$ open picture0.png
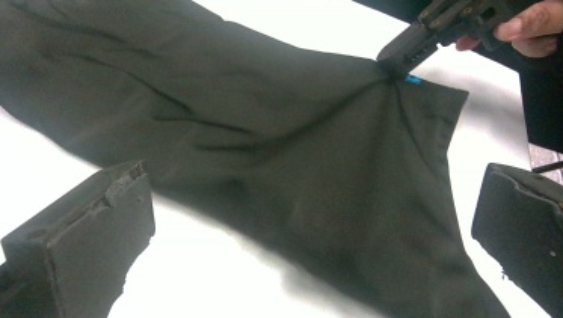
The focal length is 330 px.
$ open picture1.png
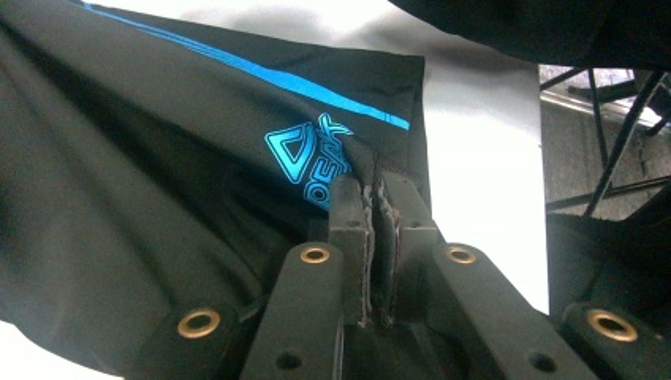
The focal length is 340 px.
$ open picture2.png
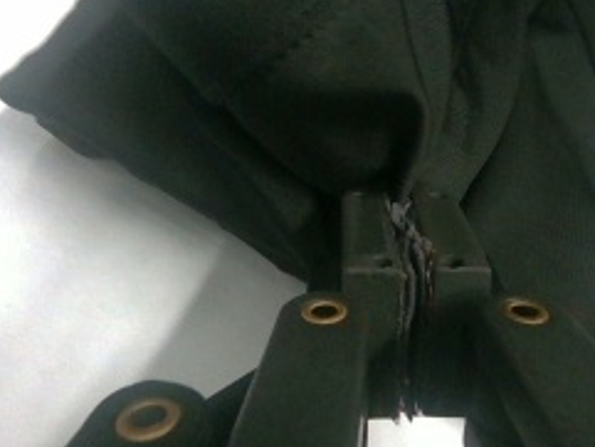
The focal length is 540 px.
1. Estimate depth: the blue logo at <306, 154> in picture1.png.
It's about 0.17m away.
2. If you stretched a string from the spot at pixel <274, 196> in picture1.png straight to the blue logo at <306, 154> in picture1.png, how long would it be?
About 0.03m, straight-line.
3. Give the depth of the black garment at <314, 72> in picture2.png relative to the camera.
It's 0.10m away.
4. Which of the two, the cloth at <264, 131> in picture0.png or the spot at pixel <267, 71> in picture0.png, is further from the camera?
It would be the spot at pixel <267, 71> in picture0.png.
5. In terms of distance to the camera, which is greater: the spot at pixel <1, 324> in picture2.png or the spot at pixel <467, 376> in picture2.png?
The spot at pixel <1, 324> in picture2.png is the more distant one.
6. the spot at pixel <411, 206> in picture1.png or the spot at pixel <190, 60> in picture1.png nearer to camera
That's the spot at pixel <411, 206> in picture1.png.
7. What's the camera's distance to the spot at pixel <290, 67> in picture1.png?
Roughly 0.22m.
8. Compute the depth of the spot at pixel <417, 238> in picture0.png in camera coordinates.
Approximately 0.18m.
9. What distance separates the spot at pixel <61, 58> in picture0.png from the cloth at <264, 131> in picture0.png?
About 0.14m.
